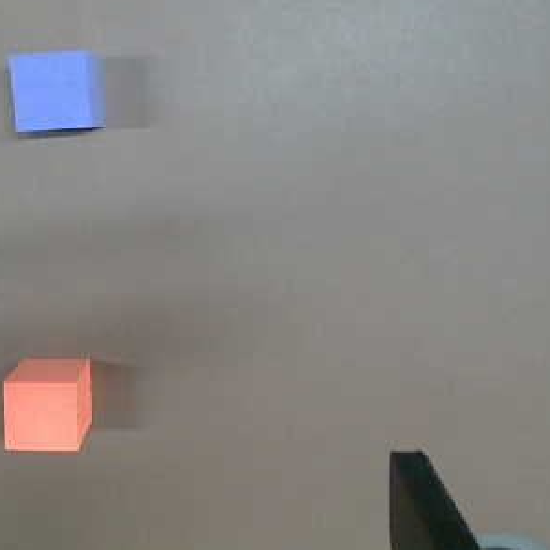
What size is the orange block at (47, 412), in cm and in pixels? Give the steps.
True size ~ 7.7 cm
Edges: (47, 360), (47, 450)
Size in the image = 450 - 360 = 90 px
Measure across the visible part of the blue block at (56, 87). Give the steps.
True size ~ 5.8 cm
Edges: (54, 54), (59, 129)
Size in the image = sqrt((59 - 54)**2 + (129 - 54)**2) = 75 px
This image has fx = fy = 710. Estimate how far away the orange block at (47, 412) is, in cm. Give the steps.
Distance = focal length * true size / size in the image = 710 * 7.7 / 90 = 60.7 cm
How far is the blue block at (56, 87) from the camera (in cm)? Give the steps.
Distance = focal length * true size / size in the image = 710 * 5.8 / 75 = 54.9 cm
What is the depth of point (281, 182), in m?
0.622
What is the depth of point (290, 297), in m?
0.637
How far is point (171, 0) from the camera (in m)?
0.601
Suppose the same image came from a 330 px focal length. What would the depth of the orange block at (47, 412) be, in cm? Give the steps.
Distance = focal length * true size / size in the image = 330 * 7.7 / 90 = 28.2 cm
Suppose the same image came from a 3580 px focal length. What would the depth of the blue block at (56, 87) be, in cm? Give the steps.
Distance = focal length * true size / size in the image = 3580 * 5.8 / 75 = 276.9 cm
